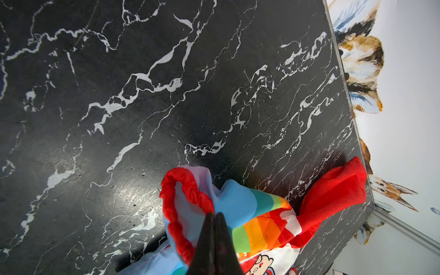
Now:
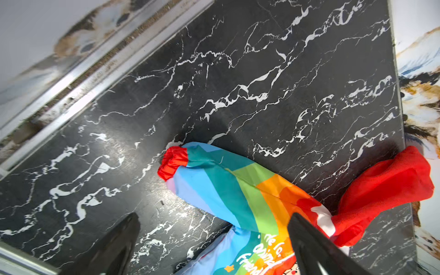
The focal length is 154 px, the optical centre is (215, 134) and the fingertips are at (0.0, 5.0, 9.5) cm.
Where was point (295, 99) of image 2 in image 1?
[221, 79]
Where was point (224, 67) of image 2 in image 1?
[98, 52]
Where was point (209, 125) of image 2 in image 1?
[107, 139]
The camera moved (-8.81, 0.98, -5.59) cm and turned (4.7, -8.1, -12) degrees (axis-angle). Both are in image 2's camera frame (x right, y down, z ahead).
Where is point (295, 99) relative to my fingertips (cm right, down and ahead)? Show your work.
Same point in image 1: (221, 79)
Lens distortion: small
With the camera's turn undone = (221, 79) rotated by (-4.7, 8.1, 12) degrees = (253, 97)
Shift in x = 253 - 295 = -42 px
Pixels from centre = 253 - 215 = 38 px
Depth = (focal length * move right - pixels from centre * move ahead) / shift = (154 * (-8.81) - 38 * (-5.59)) / (-42) = (-1356.74 - (-212.42)) / (-42) = -1144.32 / (-42) = 27.2 cm
Right of the camera: about 14.2 cm
Down from the camera: about -5.8 cm
From the fingertips = (right, down, depth) - fingertips = (14.2, -5.8, 27.2) - (0.0, 5.0, 9.5) = (14.2, -10.8, 17.7) cm
Between the fingers? no
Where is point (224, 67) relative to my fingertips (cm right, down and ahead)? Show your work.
Same point in image 1: (98, 52)
Lens distortion: small
With the camera's turn undone = (98, 52) rotated by (-4.7, 8.1, 12) degrees = (148, 56)
Shift in x = 148 - 224 = -76 px
Pixels from centre = 148 - 215 = -67 px
Depth = (focal length * move right - pixels from centre * move ahead) / shift = (154 * (-8.81) - (-67) * (-5.59)) / (-76) = (-1356.74 - 374.53) / (-76) = -1731.27 / (-76) = 22.8 cm
Right of the camera: about 1.3 cm
Down from the camera: about -9.3 cm
From the fingertips = (right, down, depth) - fingertips = (1.3, -9.3, 22.8) - (0.0, 5.0, 9.5) = (1.3, -14.3, 13.3) cm
Between the fingers? no
